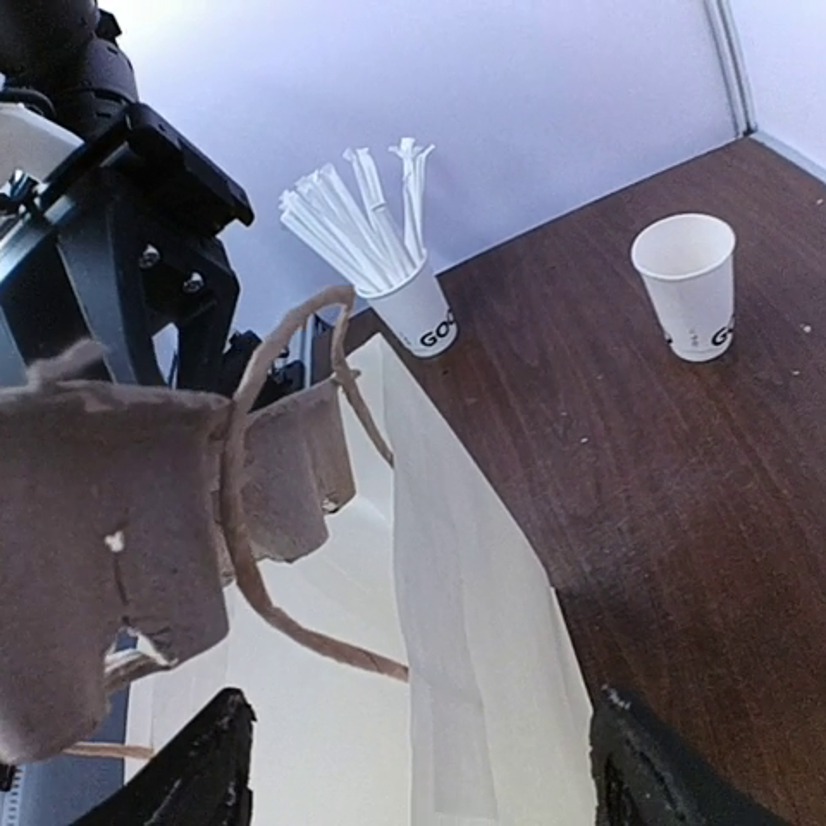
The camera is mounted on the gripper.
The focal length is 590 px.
For the fingertips to be even with the open cup at <684, 284>, the arm must advance 36.0 centimetres.
To line up with the open cup at <684, 284>, the gripper must shift right.
